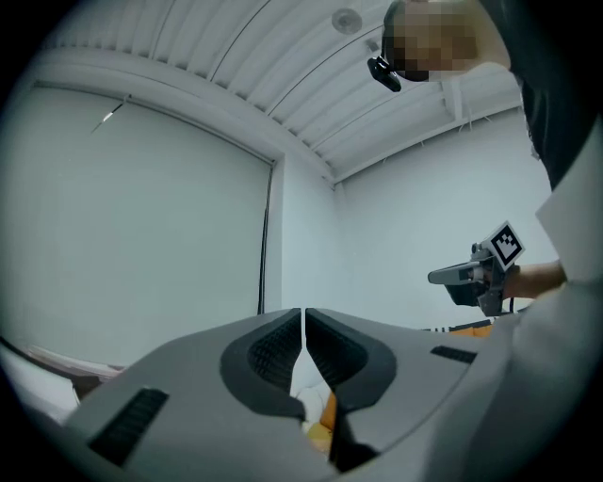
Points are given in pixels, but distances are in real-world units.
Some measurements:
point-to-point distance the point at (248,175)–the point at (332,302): 1.53 metres
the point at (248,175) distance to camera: 1.30 metres
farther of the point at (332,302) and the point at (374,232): the point at (374,232)
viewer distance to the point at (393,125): 1.27 metres
